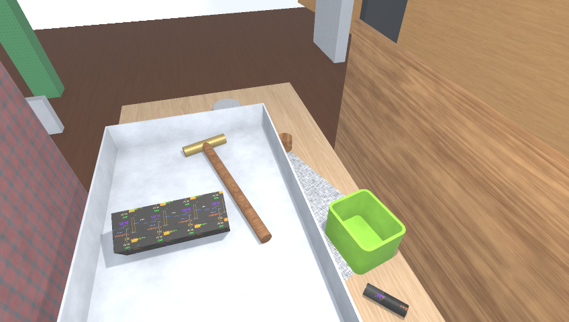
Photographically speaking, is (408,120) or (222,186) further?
(408,120)

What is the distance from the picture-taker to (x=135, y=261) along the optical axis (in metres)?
0.55

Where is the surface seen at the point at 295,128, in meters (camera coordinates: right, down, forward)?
(0.032, -0.094, 0.861)

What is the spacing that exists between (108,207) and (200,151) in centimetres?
24.2

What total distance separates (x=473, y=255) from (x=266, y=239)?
49.2cm

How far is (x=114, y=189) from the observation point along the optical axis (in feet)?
2.23

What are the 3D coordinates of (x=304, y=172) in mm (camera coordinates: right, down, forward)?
(50, 29, 727)

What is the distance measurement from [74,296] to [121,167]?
34.8cm

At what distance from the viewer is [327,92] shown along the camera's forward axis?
2840 millimetres

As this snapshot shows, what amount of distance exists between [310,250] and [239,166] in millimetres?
280

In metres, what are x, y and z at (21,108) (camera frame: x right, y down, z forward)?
(-0.733, -0.147, 0.835)

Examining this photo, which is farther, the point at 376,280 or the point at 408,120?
the point at 408,120

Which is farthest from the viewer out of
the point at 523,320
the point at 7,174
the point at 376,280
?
the point at 7,174

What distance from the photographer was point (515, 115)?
235.5 centimetres

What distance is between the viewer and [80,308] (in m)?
0.46

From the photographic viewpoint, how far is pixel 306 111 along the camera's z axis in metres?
0.93

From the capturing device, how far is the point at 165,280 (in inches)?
20.65

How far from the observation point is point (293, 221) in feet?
2.03

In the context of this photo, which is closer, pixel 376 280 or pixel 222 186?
pixel 376 280

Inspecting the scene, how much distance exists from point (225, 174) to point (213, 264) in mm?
210

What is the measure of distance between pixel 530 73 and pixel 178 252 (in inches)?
106.04

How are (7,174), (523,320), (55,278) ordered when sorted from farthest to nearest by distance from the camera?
(55,278), (7,174), (523,320)

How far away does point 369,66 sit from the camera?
961 mm
